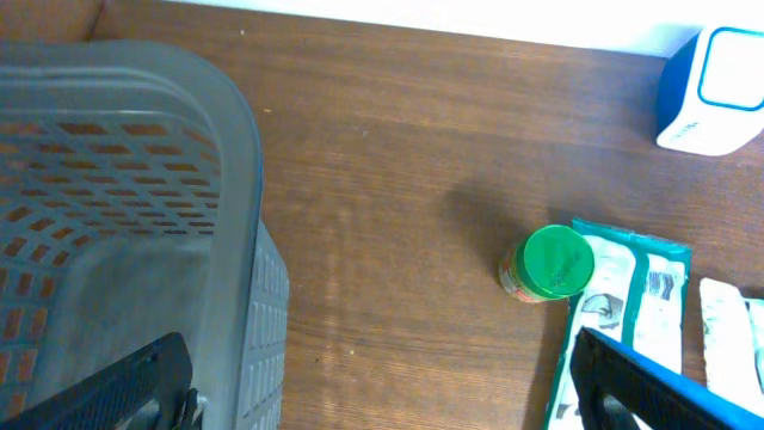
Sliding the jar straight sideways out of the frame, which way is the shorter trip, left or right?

Right

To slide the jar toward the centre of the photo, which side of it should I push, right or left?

Right

